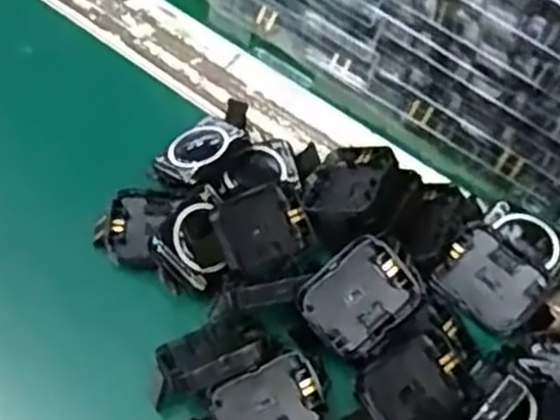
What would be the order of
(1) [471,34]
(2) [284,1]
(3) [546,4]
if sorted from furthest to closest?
(2) [284,1], (1) [471,34], (3) [546,4]

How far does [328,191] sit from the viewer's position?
34.8 centimetres

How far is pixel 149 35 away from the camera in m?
0.401

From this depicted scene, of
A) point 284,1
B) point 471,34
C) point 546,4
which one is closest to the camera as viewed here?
point 546,4

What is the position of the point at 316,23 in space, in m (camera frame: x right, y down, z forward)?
(0.017, -0.087, 0.372)

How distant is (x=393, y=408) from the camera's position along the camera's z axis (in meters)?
0.288

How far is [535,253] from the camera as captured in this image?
346 millimetres

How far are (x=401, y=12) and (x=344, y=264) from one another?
109mm

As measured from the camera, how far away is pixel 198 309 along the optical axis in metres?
0.326

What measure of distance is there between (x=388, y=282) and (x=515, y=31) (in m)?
0.107

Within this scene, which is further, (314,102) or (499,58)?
(314,102)

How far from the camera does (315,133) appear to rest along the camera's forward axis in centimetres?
37.6

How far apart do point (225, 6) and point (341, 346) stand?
186 mm

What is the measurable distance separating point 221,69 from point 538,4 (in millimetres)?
155

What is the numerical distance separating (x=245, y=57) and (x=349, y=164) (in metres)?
0.085

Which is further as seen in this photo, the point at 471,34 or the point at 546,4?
the point at 471,34

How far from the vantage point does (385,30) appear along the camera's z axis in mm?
341

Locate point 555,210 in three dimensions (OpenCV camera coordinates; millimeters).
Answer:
(115, 0, 347)

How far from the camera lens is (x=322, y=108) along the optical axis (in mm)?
384

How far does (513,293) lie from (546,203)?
4.6 cm

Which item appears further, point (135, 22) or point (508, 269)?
point (135, 22)

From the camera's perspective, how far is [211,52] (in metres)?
0.397

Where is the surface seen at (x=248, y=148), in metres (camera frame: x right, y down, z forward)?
(-0.014, -0.028, 0.357)
